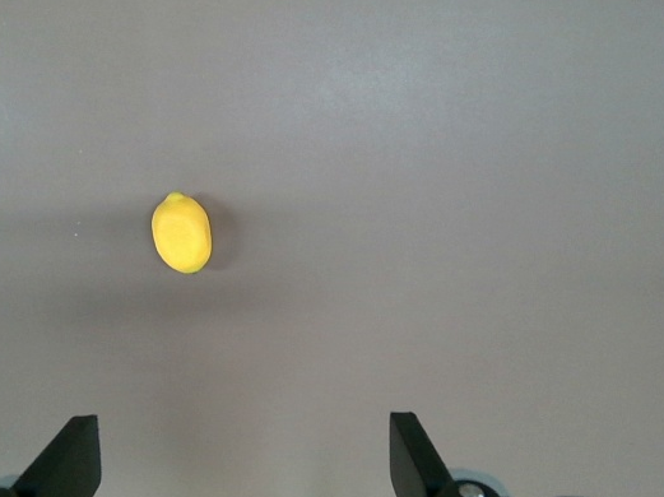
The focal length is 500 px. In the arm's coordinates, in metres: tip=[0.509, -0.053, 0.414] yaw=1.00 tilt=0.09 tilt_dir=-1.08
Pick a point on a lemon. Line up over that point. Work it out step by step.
Lemon: at (181, 233)
Where the gripper would land: (279, 224)
Offset right in the picture ≈ -0.101 m
Offset up in the picture ≈ 0.000 m
Picture right, in the arm's axes = (cos(yaw), sin(yaw)) = (cos(1.00), sin(1.00)) = (0.540, 0.841)
Picture up, in the arm's axes = (-sin(yaw), cos(yaw)) = (-0.841, 0.540)
Move = offset right × picture right + offset up × picture up = -0.101 × (0.540, 0.841) + 0.000 × (-0.841, 0.540) = (-0.055, -0.085) m
Goal = tip + move = (0.509, -0.053) + (-0.055, -0.085) = (0.454, -0.138) m
Distance to move = √((-0.055)² + (-0.085)²) = 0.101 m
Lined up before the move (within 0.02 m)? 0.101 ≥ 0.02, so no
